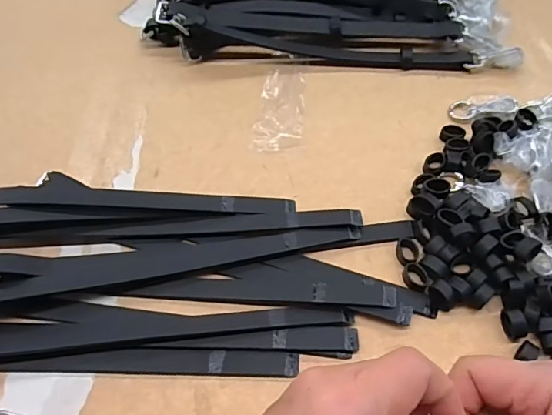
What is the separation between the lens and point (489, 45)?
441mm

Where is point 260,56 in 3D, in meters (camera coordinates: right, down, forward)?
(-0.015, -0.148, 0.463)

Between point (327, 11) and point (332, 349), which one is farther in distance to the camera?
point (327, 11)

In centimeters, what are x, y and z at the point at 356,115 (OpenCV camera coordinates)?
(7.2, -8.2, 42.0)

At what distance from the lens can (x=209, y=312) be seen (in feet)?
1.066

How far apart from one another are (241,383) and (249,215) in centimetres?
12.3

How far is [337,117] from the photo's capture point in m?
0.419

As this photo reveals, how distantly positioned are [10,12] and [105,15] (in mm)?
121

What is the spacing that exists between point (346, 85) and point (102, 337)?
0.297m

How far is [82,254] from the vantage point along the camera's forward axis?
0.358 meters

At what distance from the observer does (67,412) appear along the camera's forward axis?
0.295 meters

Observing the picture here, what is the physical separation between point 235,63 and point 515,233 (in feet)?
0.974

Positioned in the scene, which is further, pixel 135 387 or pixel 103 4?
pixel 103 4

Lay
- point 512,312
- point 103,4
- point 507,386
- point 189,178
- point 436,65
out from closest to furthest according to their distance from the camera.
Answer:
point 507,386 → point 512,312 → point 189,178 → point 436,65 → point 103,4

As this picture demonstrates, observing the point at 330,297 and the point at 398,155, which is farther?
the point at 398,155

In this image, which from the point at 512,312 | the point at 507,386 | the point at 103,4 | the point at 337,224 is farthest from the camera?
the point at 103,4

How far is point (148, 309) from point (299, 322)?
0.106 meters

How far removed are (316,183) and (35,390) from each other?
0.793 ft

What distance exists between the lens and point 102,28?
0.513 m

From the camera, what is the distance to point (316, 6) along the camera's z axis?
46.9cm

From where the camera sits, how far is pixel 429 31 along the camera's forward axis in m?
0.445

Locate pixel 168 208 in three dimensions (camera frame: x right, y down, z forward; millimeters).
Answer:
(-83, 1, 370)

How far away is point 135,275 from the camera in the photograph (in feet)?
1.138
